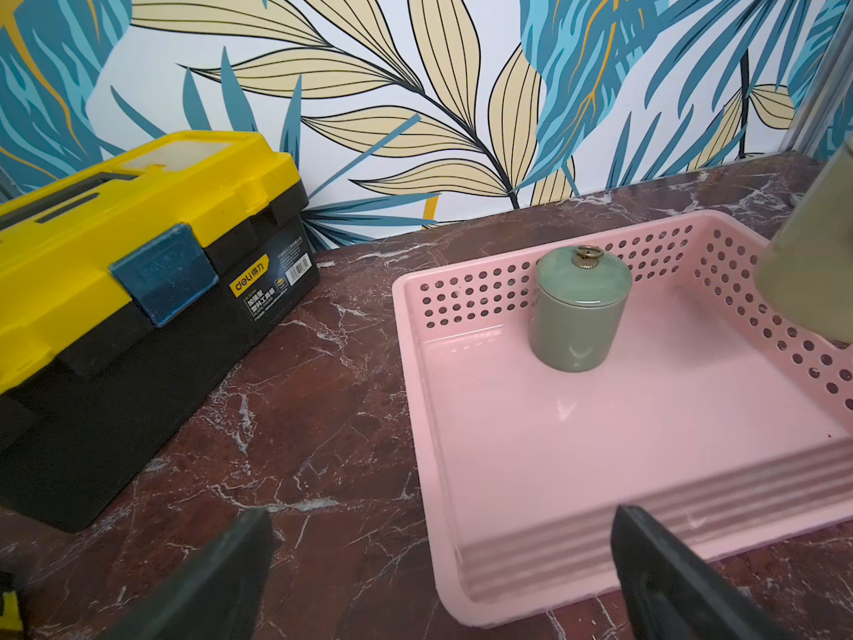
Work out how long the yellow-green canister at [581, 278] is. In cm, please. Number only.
11.0
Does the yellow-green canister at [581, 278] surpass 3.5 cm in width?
yes
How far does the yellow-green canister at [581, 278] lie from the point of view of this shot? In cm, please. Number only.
29.8
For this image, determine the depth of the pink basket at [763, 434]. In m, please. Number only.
0.285
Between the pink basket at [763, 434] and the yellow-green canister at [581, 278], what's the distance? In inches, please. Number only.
7.2
